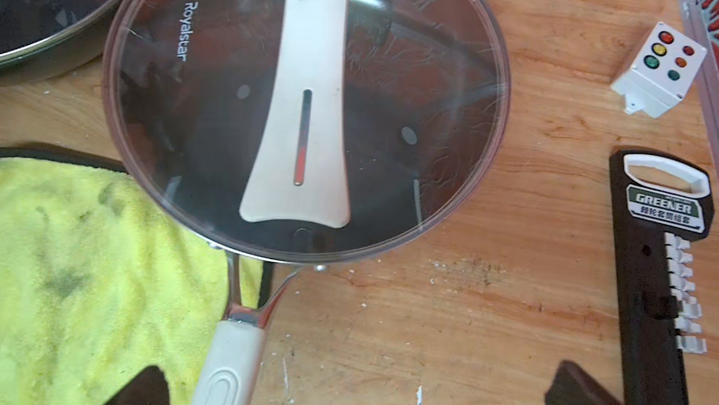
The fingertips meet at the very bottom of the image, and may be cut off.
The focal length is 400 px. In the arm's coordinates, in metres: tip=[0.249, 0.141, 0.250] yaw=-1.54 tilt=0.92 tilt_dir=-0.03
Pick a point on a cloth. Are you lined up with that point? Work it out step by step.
Cloth: at (56, 287)
Going straight down, the gripper lands at: (337, 371)
Gap right in the picture ≈ -0.224 m
Gap up in the picture ≈ 0.053 m
Picture right, in the arm's axes = (cos(yaw), sin(yaw)) = (cos(-1.54), sin(-1.54)) = (0.031, -1.000)
Picture up, in the arm's axes = (-sin(yaw), cos(yaw)) = (1.000, 0.031)
Move = gap right × picture right + gap up × picture up = -0.224 × (0.031, -1.000) + 0.053 × (1.000, 0.031) = (0.046, 0.226) m
New position = tip + move = (0.249, 0.141) + (0.046, 0.226) = (0.295, 0.367) m
Distance to move = √(0.046² + 0.226²) = 0.231 m
Lined up (within 0.02 m)? 0.231 ≥ 0.02, so no
